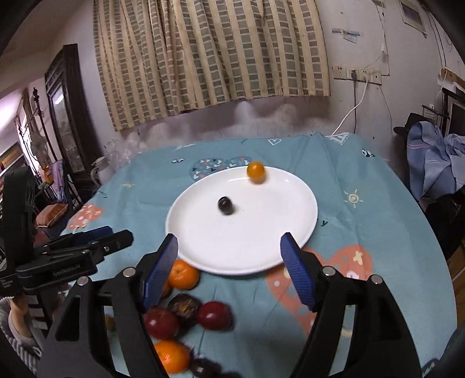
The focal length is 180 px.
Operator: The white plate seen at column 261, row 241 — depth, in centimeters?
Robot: It's 26.5 centimeters away.
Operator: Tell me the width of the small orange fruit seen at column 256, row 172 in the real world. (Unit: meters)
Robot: The small orange fruit seen at column 256, row 172: about 0.039 meters.
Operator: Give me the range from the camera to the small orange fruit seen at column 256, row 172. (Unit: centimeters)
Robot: Maybe 35.9 centimeters.
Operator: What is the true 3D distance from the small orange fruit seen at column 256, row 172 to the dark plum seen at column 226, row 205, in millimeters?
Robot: 96 millimeters or so.
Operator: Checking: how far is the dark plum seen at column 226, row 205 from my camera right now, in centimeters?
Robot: I'd estimate 31.6 centimeters.
